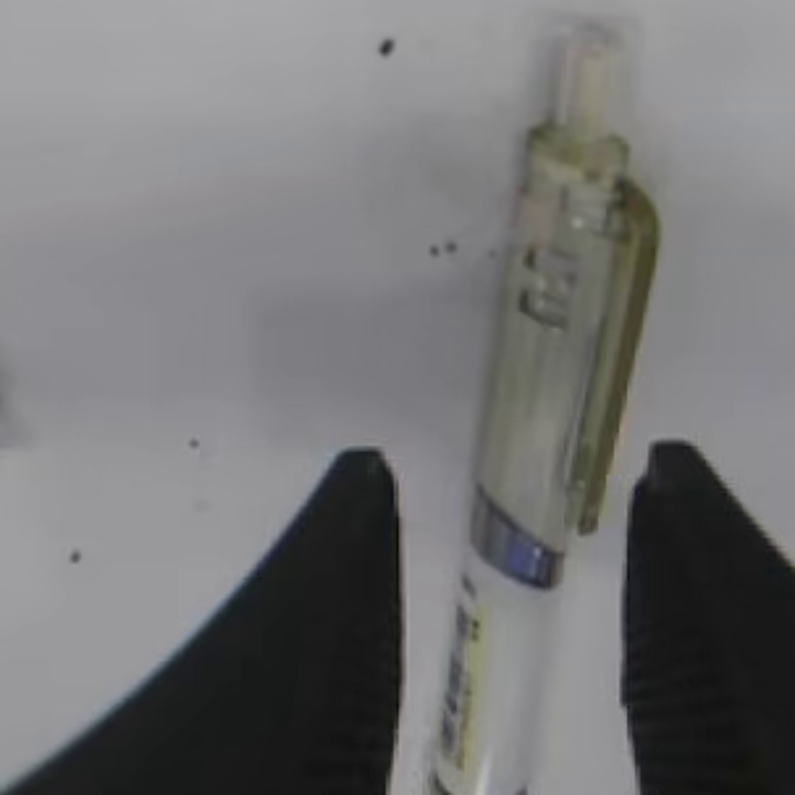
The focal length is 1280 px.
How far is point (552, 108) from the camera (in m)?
0.137
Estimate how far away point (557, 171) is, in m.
0.134
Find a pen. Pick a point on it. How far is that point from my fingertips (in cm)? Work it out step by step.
Where the fingertips would meet: at (506, 484), depth: about 12.1 cm
Pen: at (536, 449), depth: about 14.4 cm
Forward = object depth - fingertip depth = 14.4 - 12.1 = 2.3 cm
Right of the fingertips: about 0.3 cm
Down from the fingertips: about 0.1 cm
Total distance = sqrt(forward^2 + right^2 + down^2) = sqrt(2.3^2 + 0.3^2 + 0.1^2) = 2.3 cm
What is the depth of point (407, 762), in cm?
17.0
